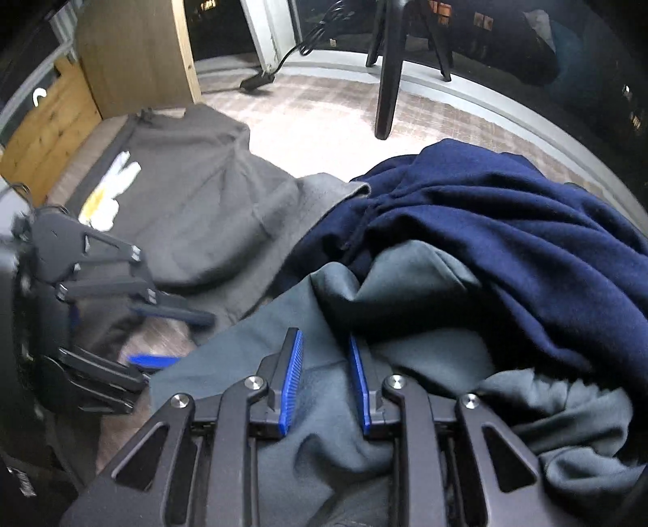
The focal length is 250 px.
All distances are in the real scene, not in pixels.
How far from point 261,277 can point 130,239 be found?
0.16 metres

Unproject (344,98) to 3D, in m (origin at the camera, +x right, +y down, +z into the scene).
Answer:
(0.024, -0.196, 0.239)

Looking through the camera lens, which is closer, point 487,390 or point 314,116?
point 487,390

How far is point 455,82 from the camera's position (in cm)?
23.2

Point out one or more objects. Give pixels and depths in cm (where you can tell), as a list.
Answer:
- brown-grey garment (195,203): 19.7 cm
- slate-grey garment (324,405)
- black chair leg (389,68): 16.1 cm
- wooden cabinet (128,52)
- wooden box (43,134)
- navy garment (506,227)

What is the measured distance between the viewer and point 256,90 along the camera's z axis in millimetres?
273

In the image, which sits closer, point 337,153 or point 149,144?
point 337,153

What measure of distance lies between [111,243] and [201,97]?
31.5 centimetres

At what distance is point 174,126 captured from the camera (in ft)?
0.86

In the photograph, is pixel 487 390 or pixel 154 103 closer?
pixel 487 390

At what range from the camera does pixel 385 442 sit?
0.06m

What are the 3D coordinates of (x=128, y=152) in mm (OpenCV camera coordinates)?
(-301, -179, 264)

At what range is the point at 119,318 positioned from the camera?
0.12 metres

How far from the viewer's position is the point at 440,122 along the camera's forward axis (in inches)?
8.27

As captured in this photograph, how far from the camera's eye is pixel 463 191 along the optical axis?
8.7cm

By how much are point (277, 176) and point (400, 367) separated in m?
0.17

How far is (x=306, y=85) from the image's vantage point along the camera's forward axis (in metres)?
0.26

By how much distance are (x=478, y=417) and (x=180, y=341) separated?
0.18 meters
